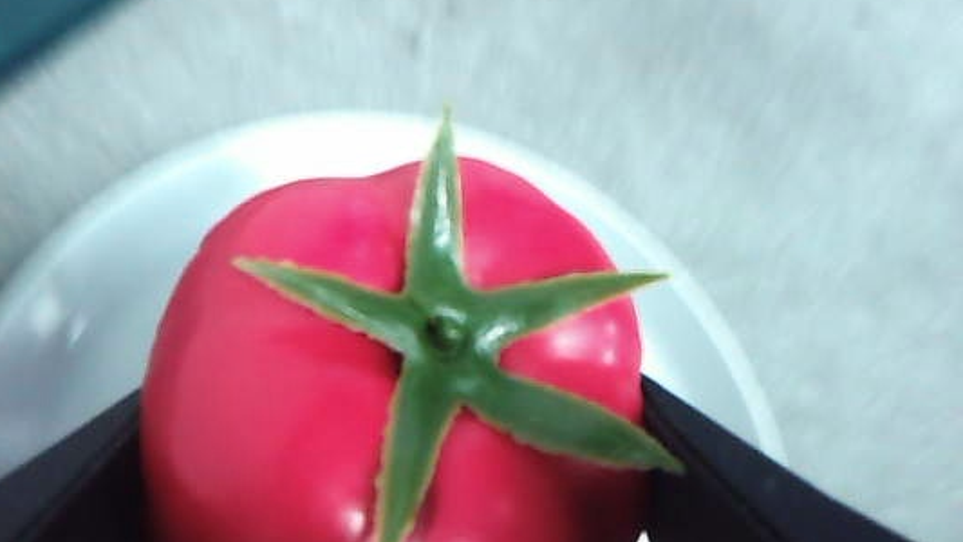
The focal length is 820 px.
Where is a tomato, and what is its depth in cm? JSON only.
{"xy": [394, 447], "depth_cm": 10.1}
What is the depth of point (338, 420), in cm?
10.3
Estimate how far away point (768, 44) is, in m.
0.303
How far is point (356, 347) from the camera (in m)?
0.109
